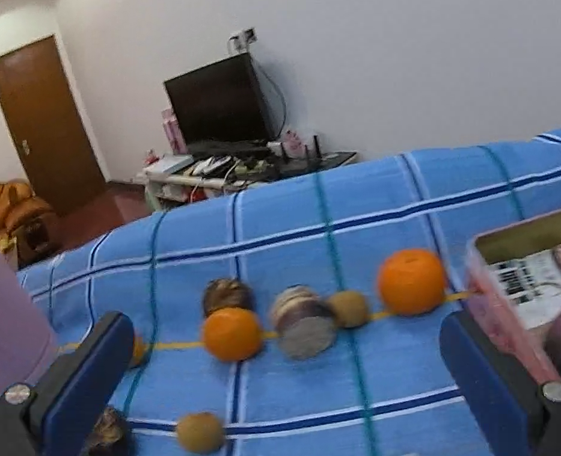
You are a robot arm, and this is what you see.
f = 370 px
Which of the two, the rectangular pink tin at (507, 316) or the point at (462, 47), is further from the camera?
=> the point at (462, 47)
depth of the point at (170, 315)
Give it in inches.
=> about 11.5 inches
Is the point at (142, 337) in excess of 6 inches from the lens?
=> yes
distance from camera to the point at (272, 14) in inches?
=> about 58.2 inches
Which would the camera see as farther away: the point at (463, 278) or the point at (98, 358)?
=> the point at (463, 278)
So how far is the point at (272, 14) from the rectangular pink tin at (507, 316) in inches?
=> about 66.0 inches
Range to the point at (350, 107) in inches?
=> about 58.4 inches
The point at (463, 278) to the point at (170, 315), how far in inches?
=> about 9.2 inches
